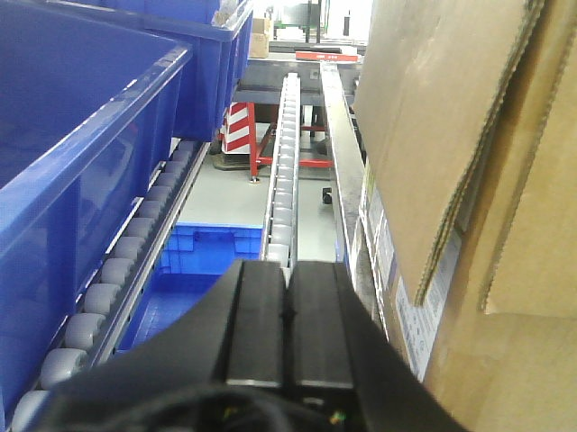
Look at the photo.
Please report the distance between the lens and point [192, 400]. I need it in centimeters. Digits only. -> 5.9
Quick check: how far is point [332, 132] from point [192, 400]? I need it in centimeters. Digits only. -> 62.9
What distance is point [229, 96] from the camera at? I need it in centimeters. Digits only. -> 70.8
What distance separates point [44, 123] from the camera? I need it in centimeters. Digits only. -> 56.9
How much farther from the viewer is point [42, 82] than point [541, 240]? I need it in centimeters. Digits only. -> 40.0
Which object, point [14, 39] or point [332, 132], has more distance to the camera? -> point [332, 132]
Quick check: how far is point [14, 39] from point [541, 240]? I need it in centimeters. Digits only. -> 59.6
